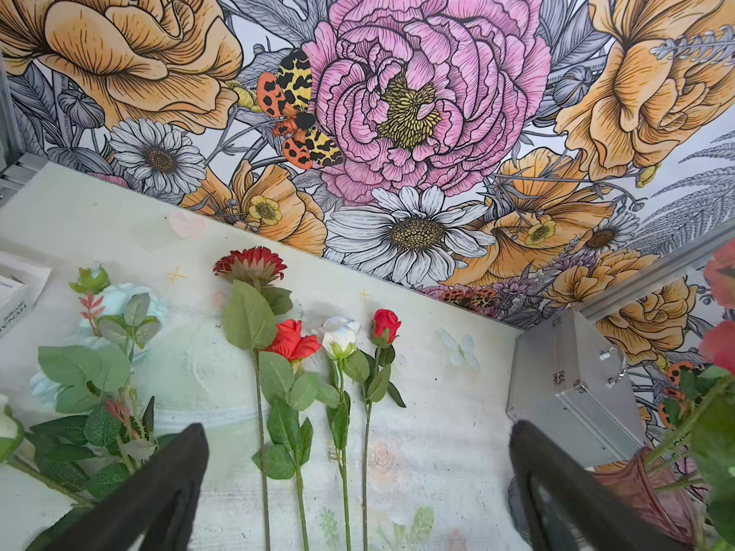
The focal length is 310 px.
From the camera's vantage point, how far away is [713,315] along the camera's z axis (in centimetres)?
65.6

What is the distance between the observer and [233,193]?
1.691 feet

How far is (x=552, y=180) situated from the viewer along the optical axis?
0.543 m

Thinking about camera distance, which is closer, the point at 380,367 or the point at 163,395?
the point at 163,395

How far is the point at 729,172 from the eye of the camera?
1.831 ft

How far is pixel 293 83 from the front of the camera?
396 millimetres

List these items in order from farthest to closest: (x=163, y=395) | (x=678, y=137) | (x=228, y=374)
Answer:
(x=678, y=137) > (x=228, y=374) > (x=163, y=395)

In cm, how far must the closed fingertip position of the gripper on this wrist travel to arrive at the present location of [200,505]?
33.3

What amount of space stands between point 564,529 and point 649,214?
0.762m

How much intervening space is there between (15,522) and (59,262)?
251 mm

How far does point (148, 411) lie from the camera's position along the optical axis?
1.079 feet

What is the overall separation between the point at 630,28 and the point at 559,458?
0.533 metres

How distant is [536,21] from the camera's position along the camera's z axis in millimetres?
370

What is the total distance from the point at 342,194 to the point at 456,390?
1.356ft

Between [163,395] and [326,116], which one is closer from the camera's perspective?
[163,395]

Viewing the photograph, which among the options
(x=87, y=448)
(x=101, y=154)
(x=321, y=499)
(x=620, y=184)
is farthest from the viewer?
(x=620, y=184)

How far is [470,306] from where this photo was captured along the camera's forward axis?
818mm

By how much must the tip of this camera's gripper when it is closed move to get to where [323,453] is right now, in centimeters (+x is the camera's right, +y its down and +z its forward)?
(-5.7, 17.3, 31.9)

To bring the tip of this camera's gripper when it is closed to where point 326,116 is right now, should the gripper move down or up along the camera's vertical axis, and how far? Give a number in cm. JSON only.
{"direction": "up", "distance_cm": 25.8}

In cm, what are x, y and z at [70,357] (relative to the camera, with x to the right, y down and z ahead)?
(-26.4, 6.8, 27.2)

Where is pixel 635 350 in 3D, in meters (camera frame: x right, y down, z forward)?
(0.638, 0.167, 0.751)

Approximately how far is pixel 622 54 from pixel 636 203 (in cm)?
29.8

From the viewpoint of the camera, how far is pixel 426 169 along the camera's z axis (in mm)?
507

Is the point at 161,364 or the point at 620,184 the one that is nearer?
the point at 161,364

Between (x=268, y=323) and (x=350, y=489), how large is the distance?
0.231 metres

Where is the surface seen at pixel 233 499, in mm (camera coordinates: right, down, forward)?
(-146, 227, 339)

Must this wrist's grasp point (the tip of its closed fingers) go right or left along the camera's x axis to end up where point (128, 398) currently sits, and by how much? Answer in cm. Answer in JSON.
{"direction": "left", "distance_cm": 23.9}
